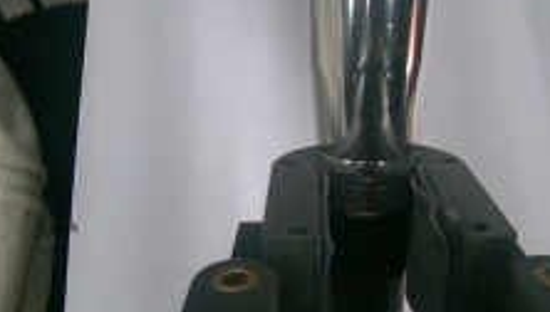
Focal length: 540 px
the chrome ferrule located at (370, 18) distance from viewpoint (millimetres): 83
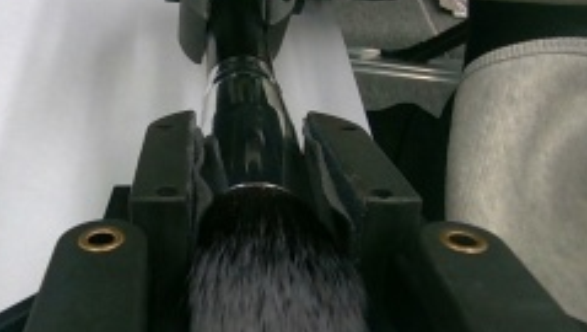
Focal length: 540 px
the spot at (212, 193) distance from viewpoint (millimetres): 85
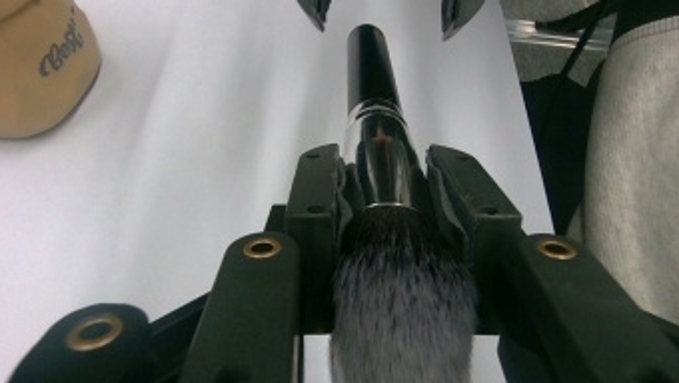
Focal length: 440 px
the makeup brush located at (376, 80) distance from viewpoint (millimetres): 136
